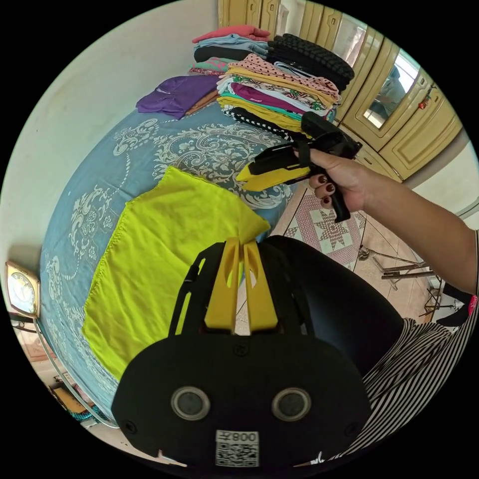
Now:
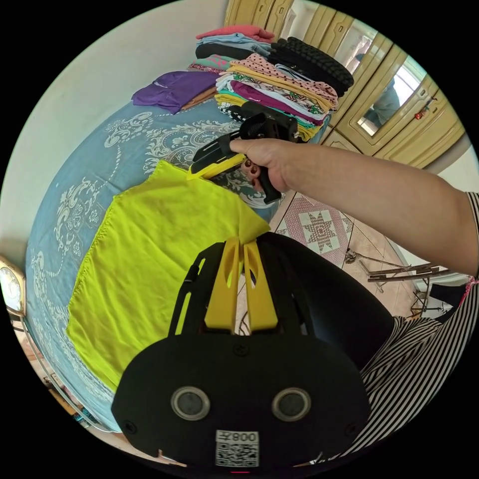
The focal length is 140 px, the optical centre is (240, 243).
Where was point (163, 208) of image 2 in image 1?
[173, 212]
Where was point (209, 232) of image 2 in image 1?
[214, 233]
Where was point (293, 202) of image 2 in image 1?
[304, 200]
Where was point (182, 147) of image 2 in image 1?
[188, 152]
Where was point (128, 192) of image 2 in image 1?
[139, 199]
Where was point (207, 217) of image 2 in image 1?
[215, 220]
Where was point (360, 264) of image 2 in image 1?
[373, 260]
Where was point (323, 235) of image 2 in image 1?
[335, 232]
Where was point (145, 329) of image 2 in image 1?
[158, 326]
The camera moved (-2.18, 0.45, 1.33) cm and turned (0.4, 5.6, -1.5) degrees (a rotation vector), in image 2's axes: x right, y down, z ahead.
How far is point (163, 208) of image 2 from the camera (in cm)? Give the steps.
In image 1: (173, 212)
Lens distortion: too large to triangulate
Depth ~ 42.4 cm
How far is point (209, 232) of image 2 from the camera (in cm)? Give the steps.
In image 1: (214, 233)
Lens distortion: small
Corrected for the turn = (214, 233) rotated by (-0.4, -5.6, 1.5) degrees = (200, 233)
Disparity in x = 200 - 209 = -9 px, too small to triangulate
Depth ~ 42.2 cm
